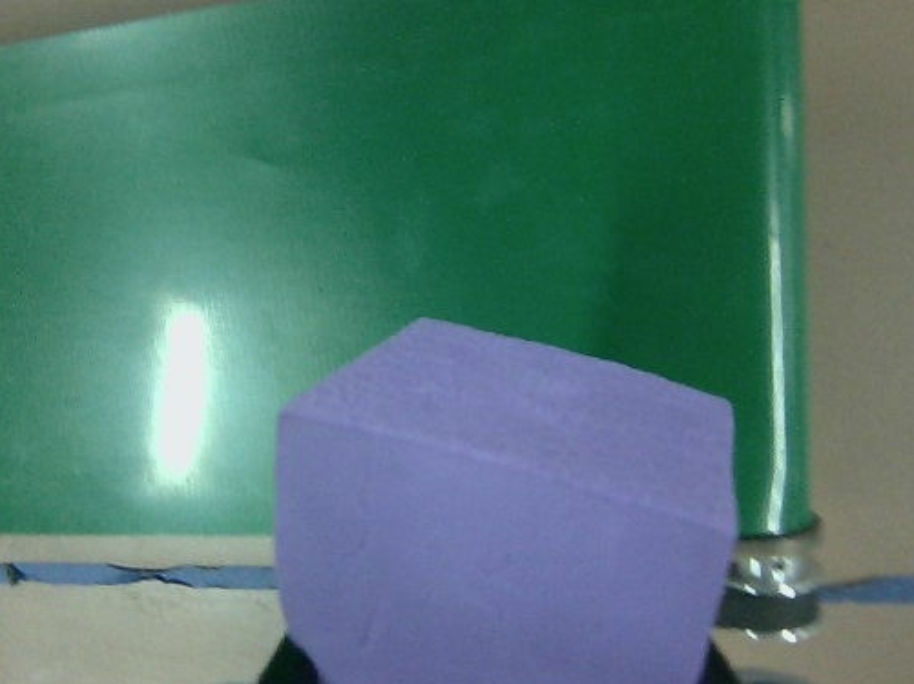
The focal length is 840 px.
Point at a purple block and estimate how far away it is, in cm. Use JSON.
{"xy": [506, 511], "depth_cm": 11.3}
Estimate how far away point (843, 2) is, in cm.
25.1
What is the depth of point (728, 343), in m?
0.210
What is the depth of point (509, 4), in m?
0.207
